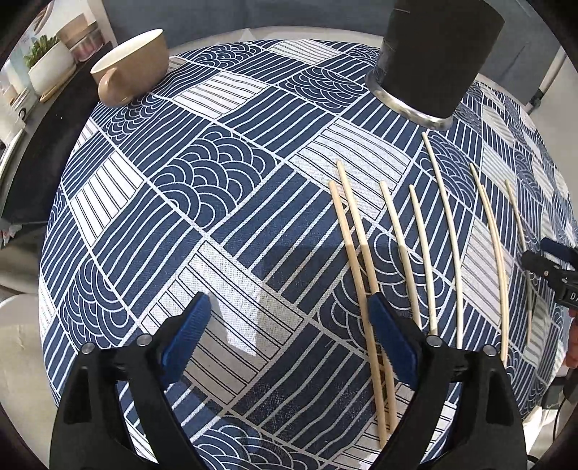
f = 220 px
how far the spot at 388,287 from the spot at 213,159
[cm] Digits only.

14.9

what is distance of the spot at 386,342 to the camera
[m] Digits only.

0.086

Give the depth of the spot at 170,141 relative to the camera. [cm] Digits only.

15.9

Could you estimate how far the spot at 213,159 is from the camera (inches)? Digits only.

6.0

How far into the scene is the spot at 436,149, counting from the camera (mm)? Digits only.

169

